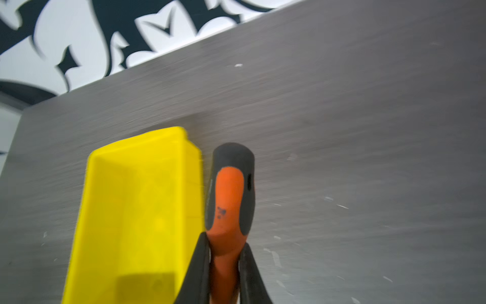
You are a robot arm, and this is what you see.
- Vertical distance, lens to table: 264 mm
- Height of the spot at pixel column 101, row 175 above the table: 71 mm
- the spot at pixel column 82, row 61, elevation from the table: 45 mm
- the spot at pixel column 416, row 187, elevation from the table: 0 mm
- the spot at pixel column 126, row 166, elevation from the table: 36 mm
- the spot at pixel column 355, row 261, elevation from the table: 0 mm
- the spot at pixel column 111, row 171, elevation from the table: 56 mm
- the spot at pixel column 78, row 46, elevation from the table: 76 mm
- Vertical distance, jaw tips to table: 164 mm
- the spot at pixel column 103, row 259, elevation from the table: 48 mm
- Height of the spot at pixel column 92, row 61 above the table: 36 mm
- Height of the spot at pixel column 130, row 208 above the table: 18 mm
